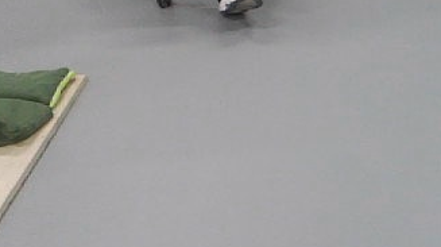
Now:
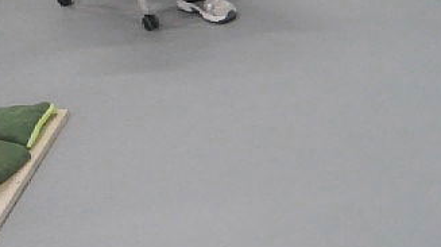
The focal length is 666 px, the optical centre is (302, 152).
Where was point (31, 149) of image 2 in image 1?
[53, 108]
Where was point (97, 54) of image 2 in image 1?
[111, 27]
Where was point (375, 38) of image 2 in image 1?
[372, 11]
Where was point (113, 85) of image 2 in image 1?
[127, 54]
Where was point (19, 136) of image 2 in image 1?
[42, 97]
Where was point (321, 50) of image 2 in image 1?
[322, 22]
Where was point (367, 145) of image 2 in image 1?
[364, 103]
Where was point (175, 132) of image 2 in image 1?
[187, 94]
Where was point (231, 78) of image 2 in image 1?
[237, 47]
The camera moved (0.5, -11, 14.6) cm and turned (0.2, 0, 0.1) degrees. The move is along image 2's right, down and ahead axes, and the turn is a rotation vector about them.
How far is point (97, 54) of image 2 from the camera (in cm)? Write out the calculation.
Match in image 1: (111, 27)
Lens distortion: small
Without the rotation = (111, 27) rotated by (-0.2, 0, -0.1) degrees = (111, 30)
Shift in y = 30 - 54 = -24 px
Pixels from centre = 30 - 152 = -122 px
Depth = (focal length × move down - pixels from centre × move ahead) / shift = (666 × (-11) - (-122) × 14.6) / (-24) = (-7326 - (-1781.2)) / (-24) = -5544.8 / (-24) = 231.0 cm
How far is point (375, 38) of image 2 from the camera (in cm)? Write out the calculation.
Match in image 1: (372, 11)
Lens distortion: small
Without the rotation = (372, 11) rotated by (-0.2, 0, -0.1) degrees = (372, 13)
Shift in y = 13 - 38 = -25 px
Pixels from centre = 13 - 152 = -139 px
Depth = (focal length × move down - pixels from centre × move ahead) / shift = (666 × (-11) - (-139) × 14.6) / (-25) = (-7326 - (-2029.4)) / (-25) = -5296.6 / (-25) = 211.9 cm
